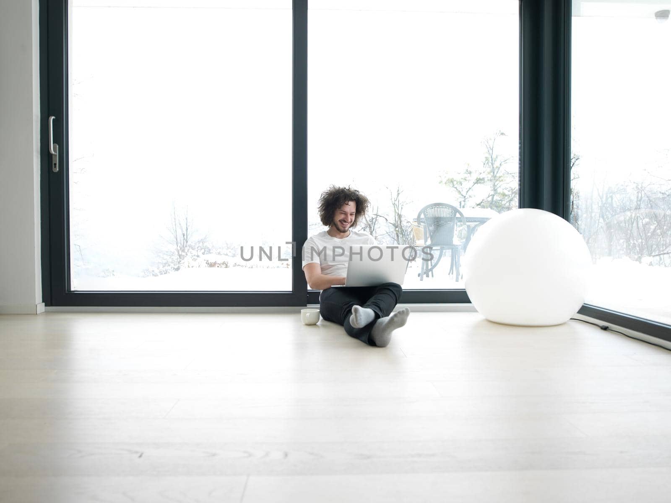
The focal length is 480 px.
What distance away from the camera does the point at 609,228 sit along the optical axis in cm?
271

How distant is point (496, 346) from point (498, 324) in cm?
56

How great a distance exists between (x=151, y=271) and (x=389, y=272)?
173cm

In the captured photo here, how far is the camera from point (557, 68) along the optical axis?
321cm

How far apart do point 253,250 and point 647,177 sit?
2.35 m

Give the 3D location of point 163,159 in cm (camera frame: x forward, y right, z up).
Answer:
(327, -117, 62)

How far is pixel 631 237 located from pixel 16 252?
3614mm

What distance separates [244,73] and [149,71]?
64 cm

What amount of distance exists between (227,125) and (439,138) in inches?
57.9

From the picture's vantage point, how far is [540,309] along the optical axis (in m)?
2.57

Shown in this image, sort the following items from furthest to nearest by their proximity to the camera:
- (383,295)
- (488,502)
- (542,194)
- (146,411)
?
(542,194), (383,295), (146,411), (488,502)

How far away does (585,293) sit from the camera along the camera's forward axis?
2584 millimetres

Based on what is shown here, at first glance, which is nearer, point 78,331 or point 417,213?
point 78,331

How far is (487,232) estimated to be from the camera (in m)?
2.65

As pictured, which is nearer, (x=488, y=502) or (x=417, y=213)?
(x=488, y=502)

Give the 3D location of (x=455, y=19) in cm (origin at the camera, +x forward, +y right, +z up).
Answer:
(334, 83, 161)

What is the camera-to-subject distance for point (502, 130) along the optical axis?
3.39m

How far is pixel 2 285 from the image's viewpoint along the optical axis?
306 cm

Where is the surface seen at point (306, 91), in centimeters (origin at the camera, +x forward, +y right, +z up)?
(319, -19, 106)

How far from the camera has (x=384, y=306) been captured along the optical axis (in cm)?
241

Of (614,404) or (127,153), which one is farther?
(127,153)

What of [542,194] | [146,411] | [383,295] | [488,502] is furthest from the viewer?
[542,194]

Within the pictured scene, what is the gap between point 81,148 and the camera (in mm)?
3248
